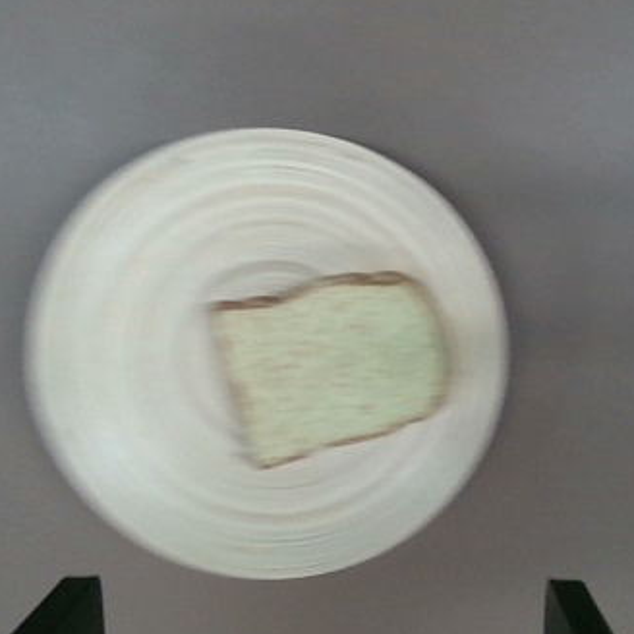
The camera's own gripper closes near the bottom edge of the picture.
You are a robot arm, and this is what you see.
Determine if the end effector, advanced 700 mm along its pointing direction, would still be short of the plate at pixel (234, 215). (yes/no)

no

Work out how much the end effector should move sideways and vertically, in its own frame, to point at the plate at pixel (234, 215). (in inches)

The gripper should go 3.1 in to the left and 4.5 in up.

